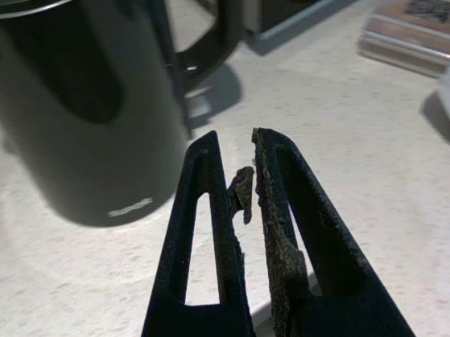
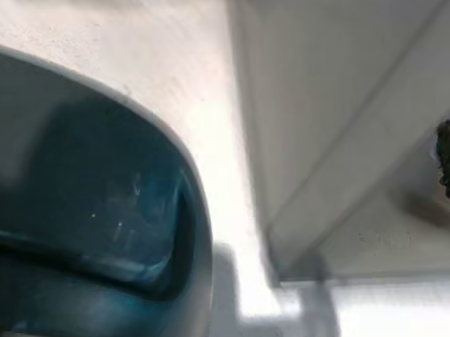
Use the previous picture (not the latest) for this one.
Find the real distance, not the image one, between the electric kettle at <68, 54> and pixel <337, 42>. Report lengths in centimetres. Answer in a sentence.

My estimate is 32.5 centimeters.

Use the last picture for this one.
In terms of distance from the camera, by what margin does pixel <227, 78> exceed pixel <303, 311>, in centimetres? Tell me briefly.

Around 5.3 centimeters, I think.

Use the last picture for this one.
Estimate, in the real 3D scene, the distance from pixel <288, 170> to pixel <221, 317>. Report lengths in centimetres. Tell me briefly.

Roughly 8.0 centimeters in a straight line.

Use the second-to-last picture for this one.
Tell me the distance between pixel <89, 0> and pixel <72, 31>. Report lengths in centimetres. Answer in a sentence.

It comes to 1.8 centimeters.

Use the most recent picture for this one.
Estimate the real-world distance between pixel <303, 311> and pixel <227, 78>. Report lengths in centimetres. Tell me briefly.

About 14.4 centimeters, straight-line.

